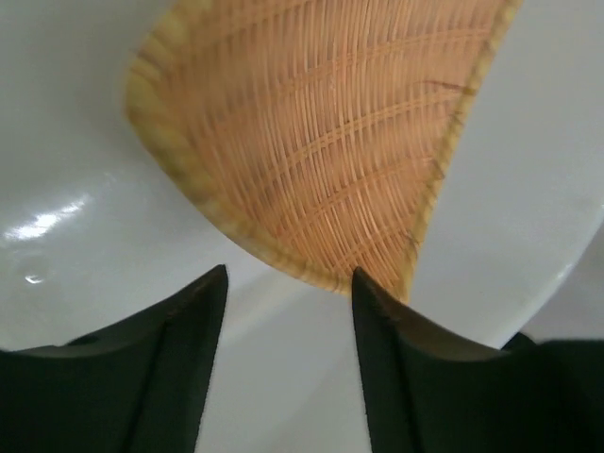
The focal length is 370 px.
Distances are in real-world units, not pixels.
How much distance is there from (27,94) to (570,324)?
0.910m

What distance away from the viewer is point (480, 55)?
226mm

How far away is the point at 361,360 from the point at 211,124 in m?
0.103

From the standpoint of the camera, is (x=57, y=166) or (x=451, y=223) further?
(x=451, y=223)

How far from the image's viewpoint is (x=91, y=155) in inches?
5.57

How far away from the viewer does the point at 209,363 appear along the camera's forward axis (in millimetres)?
123

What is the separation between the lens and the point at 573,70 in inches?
9.08

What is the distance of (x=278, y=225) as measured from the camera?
0.626ft

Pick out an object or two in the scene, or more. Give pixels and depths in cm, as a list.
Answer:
- tan woven-look rounded-triangle plate [321,142]: 20.2 cm
- plastic bin [75,189]: 14.4 cm

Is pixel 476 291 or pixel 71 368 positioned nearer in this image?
pixel 71 368

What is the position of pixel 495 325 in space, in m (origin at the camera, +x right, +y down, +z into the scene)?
(0.151, 0.074, 0.286)

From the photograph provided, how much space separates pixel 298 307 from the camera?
0.295 metres

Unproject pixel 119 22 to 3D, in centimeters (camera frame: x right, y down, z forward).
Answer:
(-6.2, -7.1, 12.5)

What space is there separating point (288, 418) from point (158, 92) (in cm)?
21.3

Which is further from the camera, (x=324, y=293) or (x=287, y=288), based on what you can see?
(x=324, y=293)

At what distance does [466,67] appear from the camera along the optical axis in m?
0.229

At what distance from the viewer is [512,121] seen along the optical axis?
10.64 inches

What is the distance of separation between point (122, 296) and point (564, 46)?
295 millimetres
